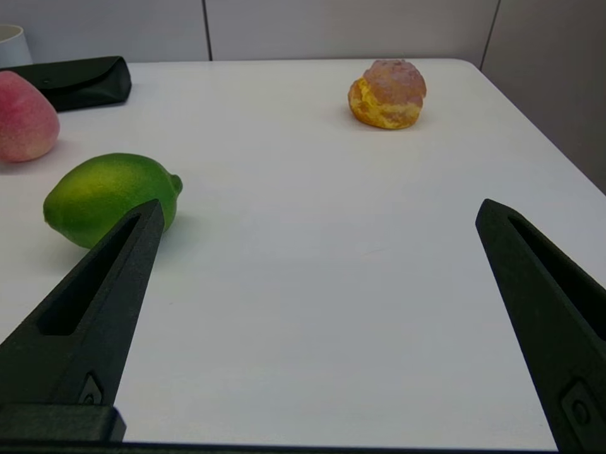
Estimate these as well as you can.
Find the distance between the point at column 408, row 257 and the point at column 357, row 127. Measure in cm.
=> 20.2 cm
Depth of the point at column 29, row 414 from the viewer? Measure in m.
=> 0.061 m
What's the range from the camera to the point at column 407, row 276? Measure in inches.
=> 11.5 in
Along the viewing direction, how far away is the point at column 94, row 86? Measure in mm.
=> 480 mm
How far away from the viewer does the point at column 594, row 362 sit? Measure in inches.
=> 3.1 in
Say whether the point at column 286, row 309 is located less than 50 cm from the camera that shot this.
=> yes
